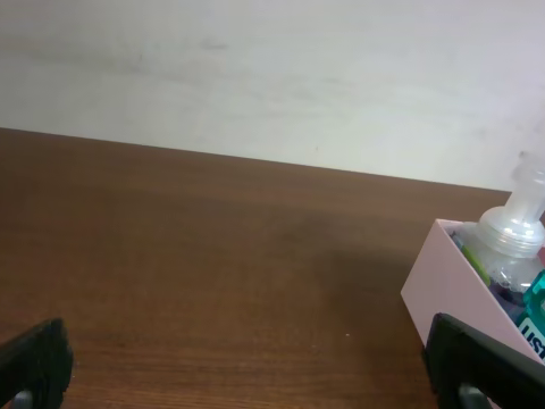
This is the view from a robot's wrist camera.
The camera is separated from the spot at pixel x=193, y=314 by 31.8 cm.
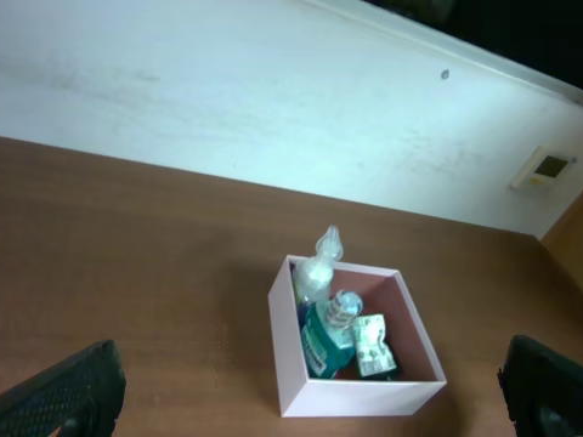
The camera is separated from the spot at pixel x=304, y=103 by 74.6 cm.
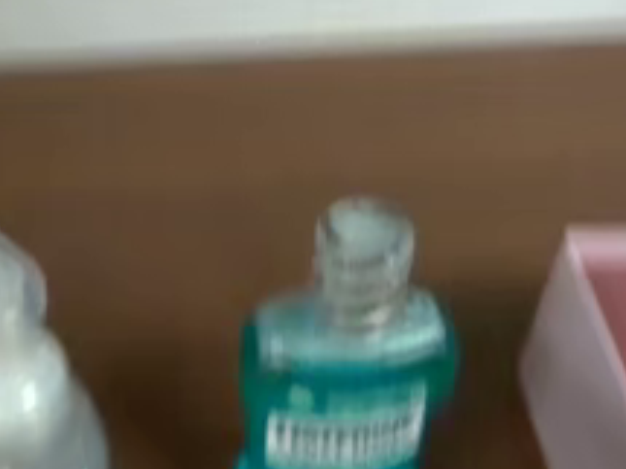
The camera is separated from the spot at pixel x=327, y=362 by 32.4 cm.
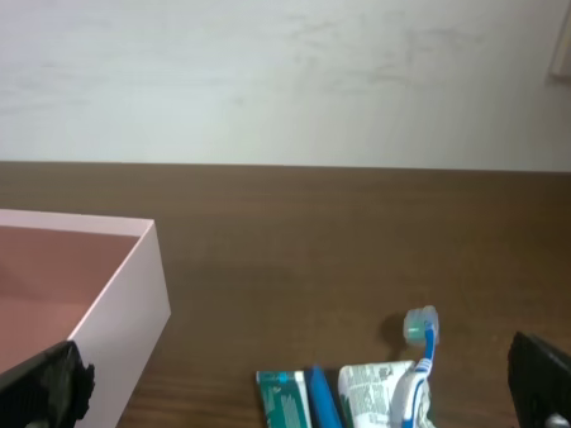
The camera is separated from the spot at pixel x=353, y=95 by 57.6 cm.
